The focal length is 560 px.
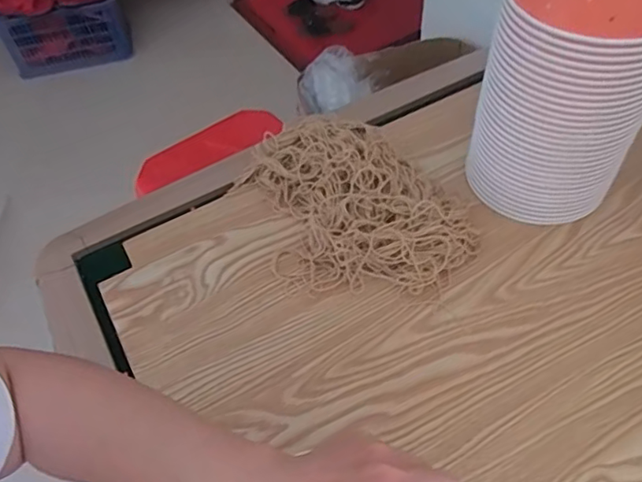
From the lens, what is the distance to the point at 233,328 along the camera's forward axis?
0.576m

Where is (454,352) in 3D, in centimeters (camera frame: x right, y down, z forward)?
(13.1, 10.9, 54.3)

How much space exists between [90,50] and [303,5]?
2.871ft

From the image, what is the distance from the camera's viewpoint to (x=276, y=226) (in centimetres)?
65.2

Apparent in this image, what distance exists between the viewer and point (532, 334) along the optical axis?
54.8 centimetres

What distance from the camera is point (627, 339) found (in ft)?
1.768

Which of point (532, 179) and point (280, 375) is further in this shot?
point (532, 179)

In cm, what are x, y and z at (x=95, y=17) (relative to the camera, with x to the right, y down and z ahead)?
(-84.9, -84.1, 211.4)

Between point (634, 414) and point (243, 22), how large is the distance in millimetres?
2390

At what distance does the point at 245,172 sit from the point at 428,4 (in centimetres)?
85.7

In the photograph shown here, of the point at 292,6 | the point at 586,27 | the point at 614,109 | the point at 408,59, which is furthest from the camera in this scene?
the point at 292,6

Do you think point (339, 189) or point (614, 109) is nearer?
point (614, 109)

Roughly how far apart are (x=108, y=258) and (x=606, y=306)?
546 mm

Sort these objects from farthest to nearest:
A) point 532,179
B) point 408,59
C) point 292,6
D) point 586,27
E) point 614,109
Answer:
point 292,6
point 408,59
point 532,179
point 614,109
point 586,27

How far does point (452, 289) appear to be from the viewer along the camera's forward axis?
0.586m

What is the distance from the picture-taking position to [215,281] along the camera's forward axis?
610mm

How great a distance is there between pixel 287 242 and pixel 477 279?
0.213 metres

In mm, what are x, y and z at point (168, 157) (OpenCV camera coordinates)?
(-283, -154, 1039)

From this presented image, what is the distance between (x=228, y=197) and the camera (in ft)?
2.249

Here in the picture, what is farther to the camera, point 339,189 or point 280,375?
point 339,189

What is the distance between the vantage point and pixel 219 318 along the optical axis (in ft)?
1.914

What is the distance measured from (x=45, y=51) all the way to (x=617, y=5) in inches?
89.92

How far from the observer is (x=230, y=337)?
0.572m
